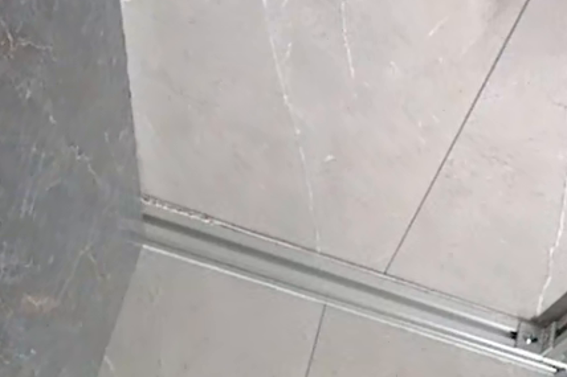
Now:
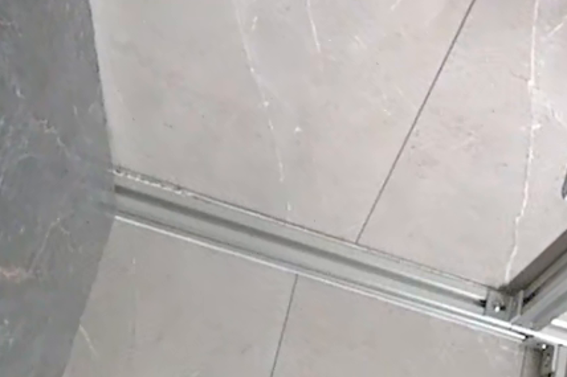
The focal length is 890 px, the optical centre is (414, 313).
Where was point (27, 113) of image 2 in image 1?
[59, 139]
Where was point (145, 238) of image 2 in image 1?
[172, 268]
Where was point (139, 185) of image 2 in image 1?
[167, 214]
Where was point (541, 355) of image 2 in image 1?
out of view
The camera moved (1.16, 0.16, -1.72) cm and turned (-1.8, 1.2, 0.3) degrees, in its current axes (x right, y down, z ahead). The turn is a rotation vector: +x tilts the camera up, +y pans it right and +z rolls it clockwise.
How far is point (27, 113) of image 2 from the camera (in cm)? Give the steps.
Same point in image 1: (59, 139)
Lens distortion: small, but non-square pixels can throw off triangulation
Depth by eye ≈ 48.3 cm
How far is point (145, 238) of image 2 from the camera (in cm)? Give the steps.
Same point in image 1: (172, 268)
Lens distortion: small
Without the rotation = (172, 268) rotated by (1.8, -1.2, -0.3) degrees = (151, 241)
Shift in x = 151 - 145 = 6 px, too small to triangulate
Depth by eye ≈ 88.0 cm
